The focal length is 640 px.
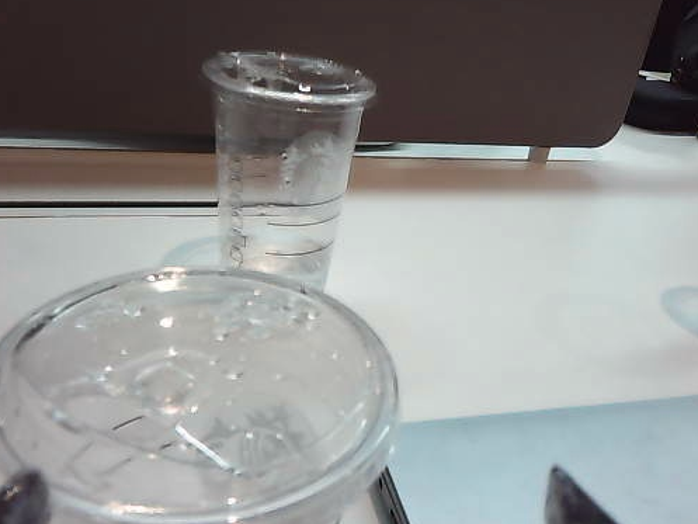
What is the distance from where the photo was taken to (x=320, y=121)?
326mm

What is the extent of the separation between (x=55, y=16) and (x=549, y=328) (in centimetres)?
47.6

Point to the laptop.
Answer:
(596, 489)

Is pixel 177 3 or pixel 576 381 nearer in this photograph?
pixel 576 381

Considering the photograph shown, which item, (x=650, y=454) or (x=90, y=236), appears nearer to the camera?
(x=650, y=454)

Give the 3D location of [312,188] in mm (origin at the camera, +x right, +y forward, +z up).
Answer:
(-20, 355, 41)

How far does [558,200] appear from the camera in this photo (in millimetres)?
676

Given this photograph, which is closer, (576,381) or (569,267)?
(576,381)

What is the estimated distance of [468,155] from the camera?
78.5cm

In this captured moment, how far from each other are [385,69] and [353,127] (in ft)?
1.09

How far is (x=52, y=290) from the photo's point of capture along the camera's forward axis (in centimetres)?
40.6

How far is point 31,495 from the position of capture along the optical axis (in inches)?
3.48

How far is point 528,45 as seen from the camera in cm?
68.1

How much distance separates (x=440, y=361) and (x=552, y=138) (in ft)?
1.53

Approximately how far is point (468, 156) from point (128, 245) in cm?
45.2

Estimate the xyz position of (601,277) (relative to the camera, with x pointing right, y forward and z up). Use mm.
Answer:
(206, 519, -12)

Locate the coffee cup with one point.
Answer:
(187,420)

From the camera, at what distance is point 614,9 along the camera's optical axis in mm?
684

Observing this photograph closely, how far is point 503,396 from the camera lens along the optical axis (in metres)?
0.36
